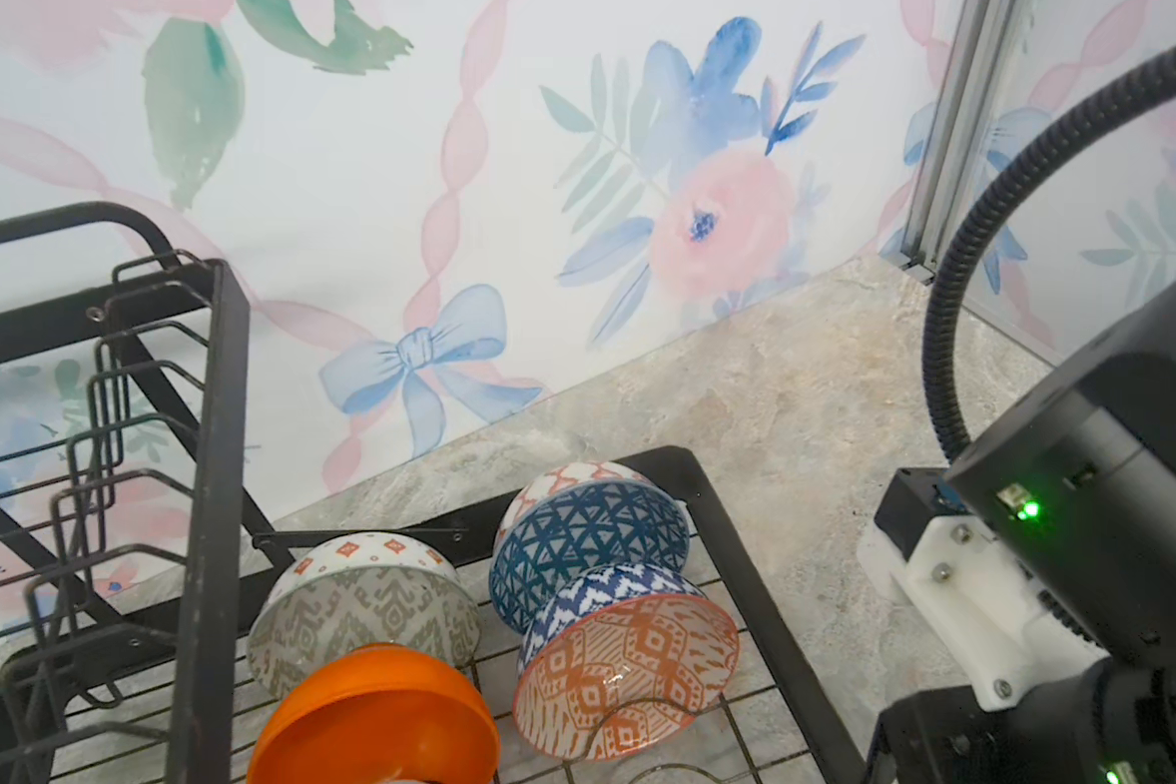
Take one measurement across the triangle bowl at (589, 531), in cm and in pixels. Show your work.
Real size ≈ 9.9 cm
Edges: (491, 570), (674, 500)
Size in pixels = sqrt((674 - 491)^2 + (570 - 500)^2) = 196 px
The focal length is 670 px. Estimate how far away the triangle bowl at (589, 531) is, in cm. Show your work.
Depth = focal length * real size / size in pixels = 670 * 9.9 / 196 = 33.8 cm
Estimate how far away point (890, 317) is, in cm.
59.6
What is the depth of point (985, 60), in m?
0.55
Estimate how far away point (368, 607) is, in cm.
32.2
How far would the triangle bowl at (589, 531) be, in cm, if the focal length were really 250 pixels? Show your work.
Depth = focal length * real size / size in pixels = 250 * 9.9 / 196 = 12.6 cm
